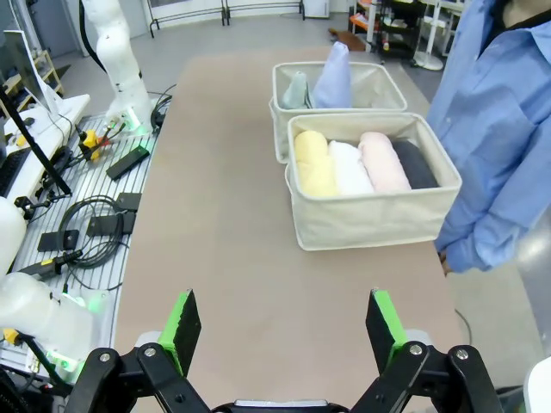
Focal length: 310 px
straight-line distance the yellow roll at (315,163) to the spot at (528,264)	175.6 cm
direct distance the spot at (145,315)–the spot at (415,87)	278.1 cm
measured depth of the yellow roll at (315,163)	55.8 cm
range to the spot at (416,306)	48.4 cm
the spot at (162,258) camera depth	56.5 cm
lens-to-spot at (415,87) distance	246.0 cm
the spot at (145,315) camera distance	49.6 cm
